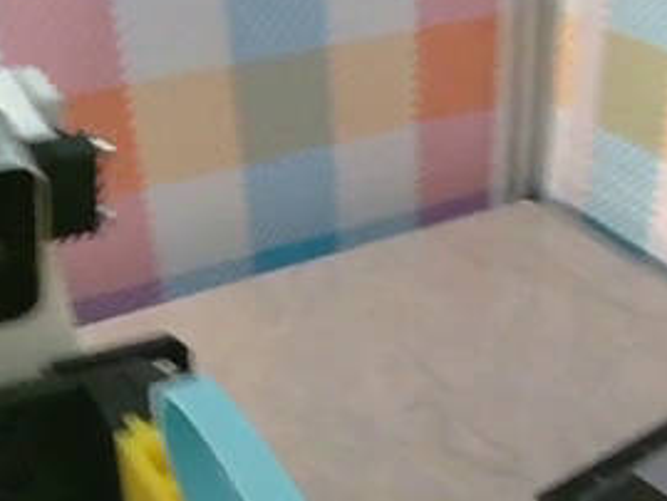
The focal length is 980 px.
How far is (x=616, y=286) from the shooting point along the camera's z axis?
0.80 m

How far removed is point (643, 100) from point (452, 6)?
0.621 ft

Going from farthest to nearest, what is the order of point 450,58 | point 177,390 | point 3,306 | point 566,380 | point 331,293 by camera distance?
point 450,58
point 331,293
point 566,380
point 3,306
point 177,390

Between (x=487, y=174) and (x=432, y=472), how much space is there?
17.69 inches

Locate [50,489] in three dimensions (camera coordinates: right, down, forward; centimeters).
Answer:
(-6.5, 5.5, 22.3)

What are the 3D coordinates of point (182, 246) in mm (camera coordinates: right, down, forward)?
(-131, -1, 864)

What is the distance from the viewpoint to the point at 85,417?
0.736ft

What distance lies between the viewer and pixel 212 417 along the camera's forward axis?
16.1 cm

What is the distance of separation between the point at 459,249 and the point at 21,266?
67.9 cm

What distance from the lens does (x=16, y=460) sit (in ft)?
0.72

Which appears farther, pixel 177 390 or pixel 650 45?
pixel 650 45

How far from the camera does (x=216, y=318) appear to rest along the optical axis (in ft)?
2.56

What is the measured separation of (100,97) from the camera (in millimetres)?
780

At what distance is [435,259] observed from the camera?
0.85 metres

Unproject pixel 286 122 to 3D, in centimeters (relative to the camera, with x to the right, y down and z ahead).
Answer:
(-3.9, -10.8, 86.2)

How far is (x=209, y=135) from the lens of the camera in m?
0.83

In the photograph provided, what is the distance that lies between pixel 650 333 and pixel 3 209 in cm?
62.4

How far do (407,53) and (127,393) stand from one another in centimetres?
70.7

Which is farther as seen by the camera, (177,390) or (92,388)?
(92,388)

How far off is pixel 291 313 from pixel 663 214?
1.091 feet

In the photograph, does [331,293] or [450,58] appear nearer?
[331,293]

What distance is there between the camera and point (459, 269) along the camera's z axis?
32.79 inches

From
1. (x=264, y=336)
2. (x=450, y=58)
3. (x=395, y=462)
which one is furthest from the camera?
(x=450, y=58)
